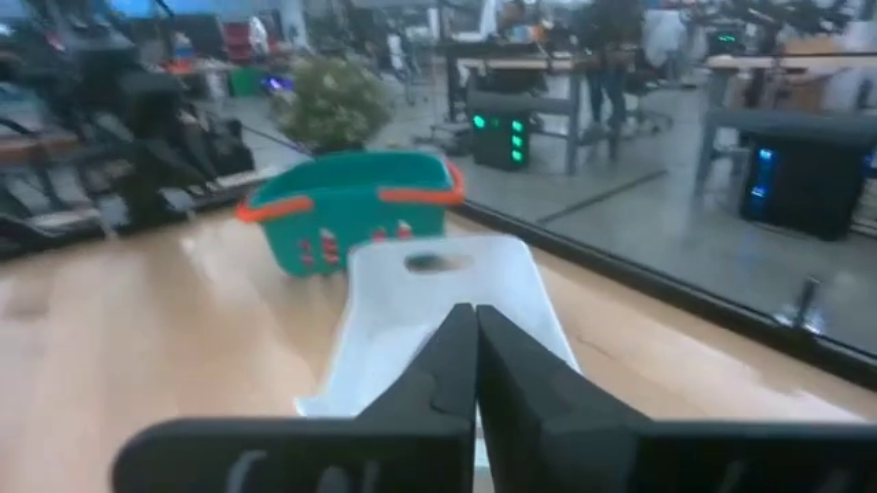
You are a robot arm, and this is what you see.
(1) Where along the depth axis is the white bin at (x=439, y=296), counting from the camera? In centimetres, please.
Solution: 39.1
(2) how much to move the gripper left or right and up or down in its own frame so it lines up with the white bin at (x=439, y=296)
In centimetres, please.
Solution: left: 0.9, down: 12.4
